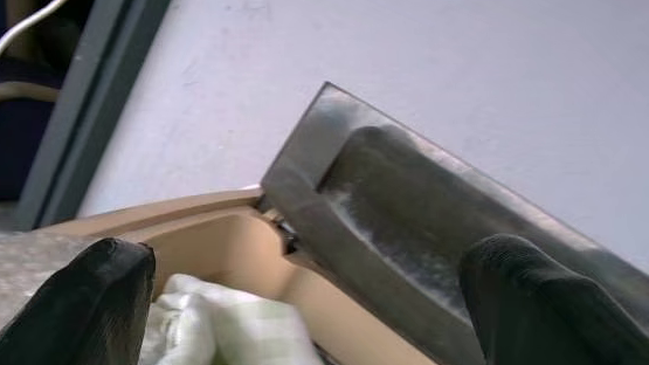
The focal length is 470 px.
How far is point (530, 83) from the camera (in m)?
0.543
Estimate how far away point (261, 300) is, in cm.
27.2
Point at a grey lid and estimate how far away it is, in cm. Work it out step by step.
Position in the image: (385, 209)
Opposite edges: (401, 335), (498, 183)
Size in the image = √((498 − 401)² + (335 − 183)²) = 180 px
Real size ≈ 17.1 cm
Depth = focal length × real size ÷ size in the image = 470 × 17.1 ÷ 180 = 44.7 cm
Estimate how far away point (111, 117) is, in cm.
76.6
